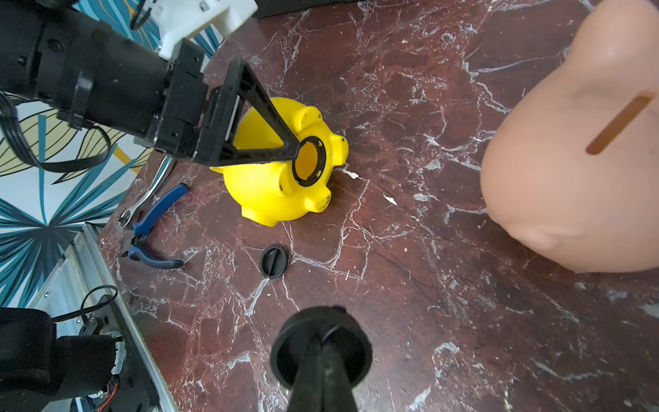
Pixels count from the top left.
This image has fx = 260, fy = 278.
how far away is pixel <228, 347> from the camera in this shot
28.2 cm

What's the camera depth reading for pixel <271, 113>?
19.3 cm

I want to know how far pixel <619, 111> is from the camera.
11.7 cm

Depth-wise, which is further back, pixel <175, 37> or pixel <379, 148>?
Pixel <379, 148>

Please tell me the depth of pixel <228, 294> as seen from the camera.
30.5 cm

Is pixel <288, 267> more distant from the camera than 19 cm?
Yep

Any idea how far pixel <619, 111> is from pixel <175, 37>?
24.6 cm

